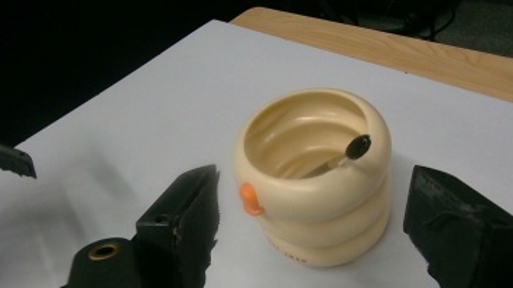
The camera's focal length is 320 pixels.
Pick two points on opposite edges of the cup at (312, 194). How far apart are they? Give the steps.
Physical span ≈ 12.4 cm
Endpoints: (312, 90), (312, 265)
Span in pixels = 265 - 90 = 175 px
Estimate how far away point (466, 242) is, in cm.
7.3
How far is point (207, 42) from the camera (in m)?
0.53
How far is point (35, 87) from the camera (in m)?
0.53
